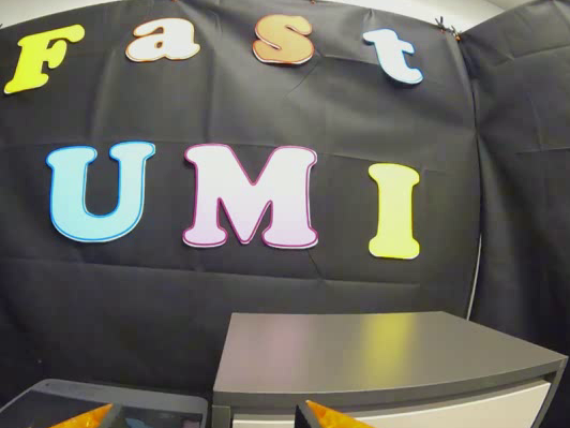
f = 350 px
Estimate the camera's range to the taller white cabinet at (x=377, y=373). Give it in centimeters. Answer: Around 29.7 centimeters.
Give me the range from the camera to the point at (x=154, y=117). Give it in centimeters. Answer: The depth is 93.9 centimeters.
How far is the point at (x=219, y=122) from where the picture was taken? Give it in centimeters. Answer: I'd say 96.2 centimeters.
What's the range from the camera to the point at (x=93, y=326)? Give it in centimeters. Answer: Roughly 80.7 centimeters.
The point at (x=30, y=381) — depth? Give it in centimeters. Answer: It's 74.3 centimeters away.
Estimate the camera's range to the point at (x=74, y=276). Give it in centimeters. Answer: Roughly 81.8 centimeters.
